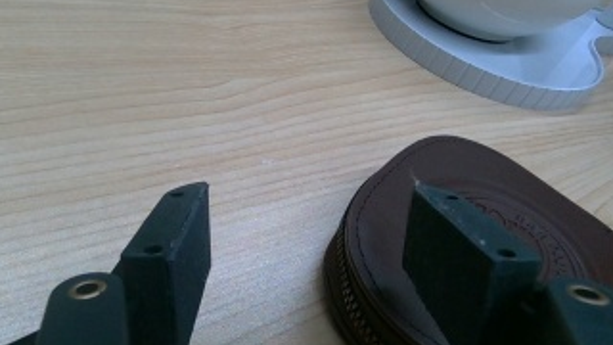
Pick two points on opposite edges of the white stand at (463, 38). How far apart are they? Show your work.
Actual span ≈ 16.6 cm
Edge pixels: (373, 19), (601, 67)
Apparent span = √((601 - 373)² + (67 - 19)²) = 233 px
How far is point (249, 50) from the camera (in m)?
0.229
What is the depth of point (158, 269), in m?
0.070
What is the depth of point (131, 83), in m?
0.190
